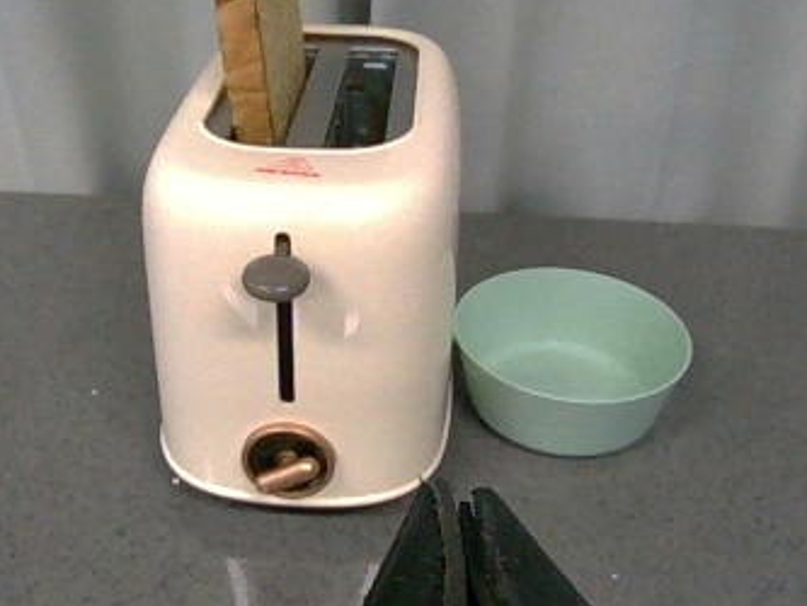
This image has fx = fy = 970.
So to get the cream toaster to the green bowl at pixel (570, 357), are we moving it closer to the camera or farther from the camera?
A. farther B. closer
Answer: A
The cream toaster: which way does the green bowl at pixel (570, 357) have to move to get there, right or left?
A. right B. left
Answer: B
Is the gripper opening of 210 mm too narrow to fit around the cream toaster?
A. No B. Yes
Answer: A
